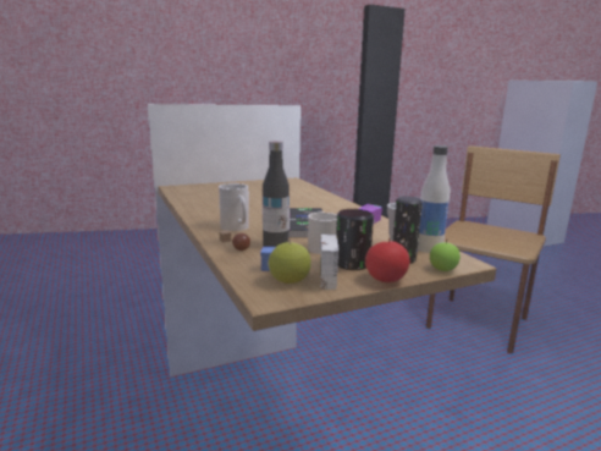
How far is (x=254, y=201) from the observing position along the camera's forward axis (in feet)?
4.687

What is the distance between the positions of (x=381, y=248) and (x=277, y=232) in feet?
0.872

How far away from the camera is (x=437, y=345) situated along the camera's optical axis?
6.791 feet

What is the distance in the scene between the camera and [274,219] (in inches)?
38.96

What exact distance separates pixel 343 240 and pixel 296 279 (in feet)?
0.447

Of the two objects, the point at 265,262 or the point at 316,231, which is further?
the point at 316,231

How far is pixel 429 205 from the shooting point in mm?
978

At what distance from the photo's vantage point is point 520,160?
2163mm

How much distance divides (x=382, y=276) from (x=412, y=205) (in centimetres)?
16.9

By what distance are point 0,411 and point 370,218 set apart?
5.094ft

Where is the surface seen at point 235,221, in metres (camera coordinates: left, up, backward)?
(0.159, 0.009, -1.123)

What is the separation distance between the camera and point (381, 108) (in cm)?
230.6

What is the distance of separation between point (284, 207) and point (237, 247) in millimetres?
131

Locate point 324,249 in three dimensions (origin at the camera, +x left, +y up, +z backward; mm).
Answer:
(-42, -42, -792)

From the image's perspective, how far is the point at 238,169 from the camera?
1.707 m

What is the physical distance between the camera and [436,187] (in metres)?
0.965

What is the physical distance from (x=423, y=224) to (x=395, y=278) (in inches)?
8.96

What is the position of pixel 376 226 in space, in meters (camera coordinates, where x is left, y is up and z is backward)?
(-0.200, -0.003, -1.190)

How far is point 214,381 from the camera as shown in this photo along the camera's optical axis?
5.888 feet
